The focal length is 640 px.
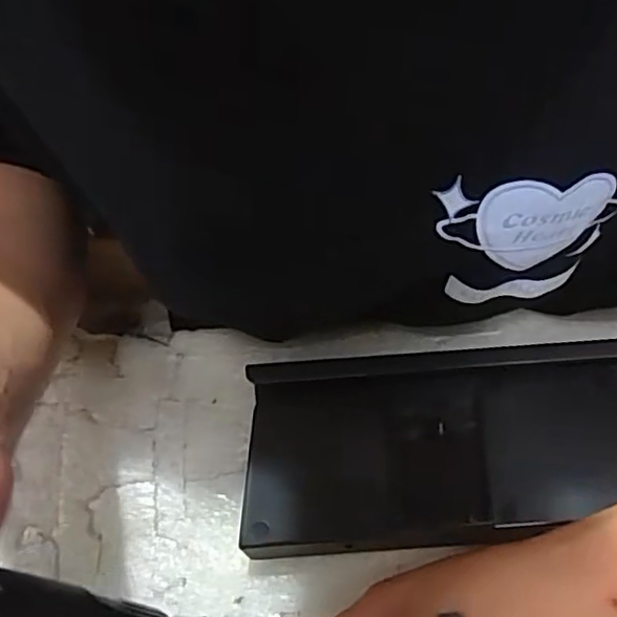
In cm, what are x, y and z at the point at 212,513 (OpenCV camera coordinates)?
(-4.2, 9.2, 28.5)

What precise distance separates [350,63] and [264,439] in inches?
5.90

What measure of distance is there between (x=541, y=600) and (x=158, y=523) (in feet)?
0.587

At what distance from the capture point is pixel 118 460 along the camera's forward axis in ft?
0.990

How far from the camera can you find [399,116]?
26.1 centimetres

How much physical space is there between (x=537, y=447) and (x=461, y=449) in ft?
0.154

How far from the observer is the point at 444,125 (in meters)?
0.256

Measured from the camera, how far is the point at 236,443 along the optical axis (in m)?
0.297

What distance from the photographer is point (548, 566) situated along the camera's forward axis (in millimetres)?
174

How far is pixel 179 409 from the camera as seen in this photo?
1.016 feet

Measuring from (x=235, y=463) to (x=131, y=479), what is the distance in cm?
4.6

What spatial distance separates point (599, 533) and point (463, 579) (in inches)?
1.79

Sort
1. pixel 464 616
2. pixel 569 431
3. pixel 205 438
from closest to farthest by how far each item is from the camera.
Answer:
pixel 464 616 < pixel 569 431 < pixel 205 438

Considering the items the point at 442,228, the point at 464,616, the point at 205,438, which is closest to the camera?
the point at 464,616

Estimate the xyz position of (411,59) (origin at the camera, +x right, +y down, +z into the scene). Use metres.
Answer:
(0.041, -0.088, 0.259)

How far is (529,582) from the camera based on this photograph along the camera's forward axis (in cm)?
17.2

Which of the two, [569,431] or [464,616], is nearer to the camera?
[464,616]

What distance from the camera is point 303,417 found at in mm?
279

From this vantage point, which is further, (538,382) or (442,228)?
(538,382)

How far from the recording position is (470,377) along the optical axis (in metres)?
0.269

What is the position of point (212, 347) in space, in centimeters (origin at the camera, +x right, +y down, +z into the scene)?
(-4.3, 2.2, 32.2)

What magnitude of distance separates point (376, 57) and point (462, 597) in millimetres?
197

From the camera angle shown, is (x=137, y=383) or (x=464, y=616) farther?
(x=137, y=383)
